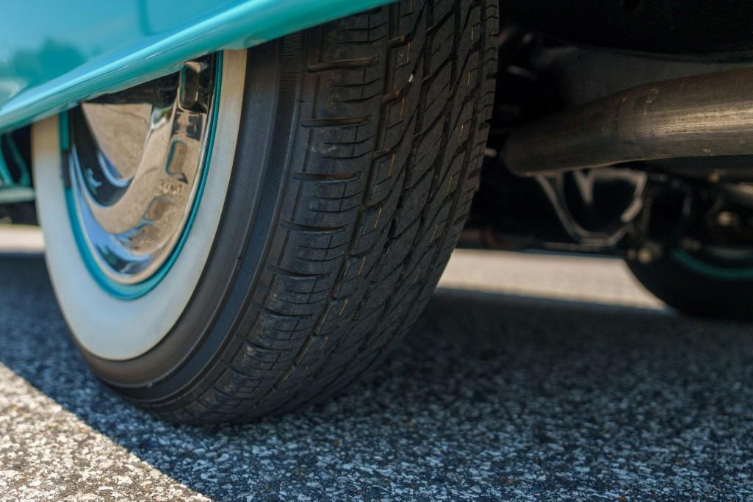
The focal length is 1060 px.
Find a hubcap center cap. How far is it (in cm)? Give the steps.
Pixel: (140, 170)
Edges: (106, 278), (187, 63)
Size in the image = √((187 − 106)² + (278 − 63)²) = 230 px
Real size ≈ 26.3 cm
Depth = focal length × real size ÷ size in the image = 1060 × 26.3 ÷ 230 = 121.2 cm
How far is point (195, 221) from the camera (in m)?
1.105
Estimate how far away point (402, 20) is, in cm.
98.7
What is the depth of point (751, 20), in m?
1.029
